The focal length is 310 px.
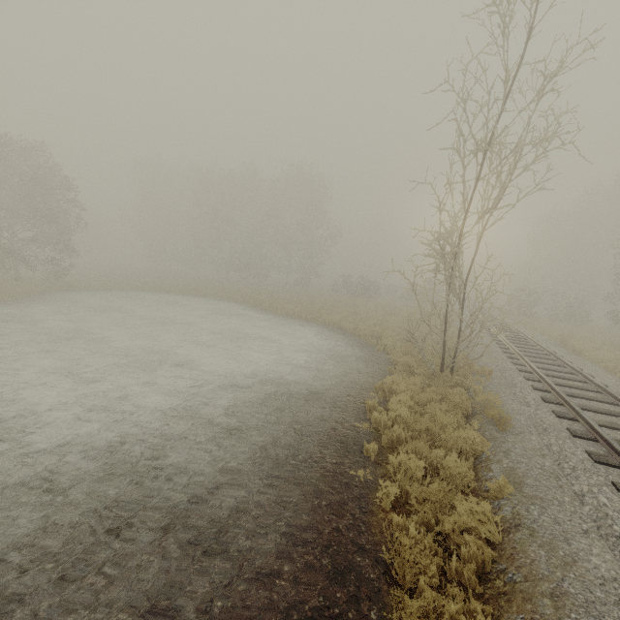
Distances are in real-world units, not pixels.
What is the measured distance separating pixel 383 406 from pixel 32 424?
8417mm

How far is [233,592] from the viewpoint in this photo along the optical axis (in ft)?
11.9

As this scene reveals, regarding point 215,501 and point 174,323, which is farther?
point 174,323

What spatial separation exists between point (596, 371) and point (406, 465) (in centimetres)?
1191

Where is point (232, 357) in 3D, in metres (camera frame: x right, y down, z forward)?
(-3.12, 1.92, 12.41)

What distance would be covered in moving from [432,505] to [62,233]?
31.4 metres

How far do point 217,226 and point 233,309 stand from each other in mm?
21572

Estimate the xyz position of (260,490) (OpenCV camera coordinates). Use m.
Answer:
(-0.85, 3.07, 5.27)

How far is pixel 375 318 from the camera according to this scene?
903 inches

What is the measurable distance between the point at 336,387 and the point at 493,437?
4.58 metres

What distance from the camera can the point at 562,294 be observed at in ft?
107

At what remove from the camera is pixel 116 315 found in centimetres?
1870

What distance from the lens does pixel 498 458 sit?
5.93 meters

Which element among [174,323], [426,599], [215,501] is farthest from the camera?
[174,323]

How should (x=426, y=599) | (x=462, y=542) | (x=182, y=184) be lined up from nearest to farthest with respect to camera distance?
(x=426, y=599) < (x=462, y=542) < (x=182, y=184)

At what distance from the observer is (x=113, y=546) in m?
4.08

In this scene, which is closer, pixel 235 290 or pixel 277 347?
pixel 277 347

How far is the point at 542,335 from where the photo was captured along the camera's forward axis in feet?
68.4

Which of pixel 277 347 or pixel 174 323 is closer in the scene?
pixel 277 347

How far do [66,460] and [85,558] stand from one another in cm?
244
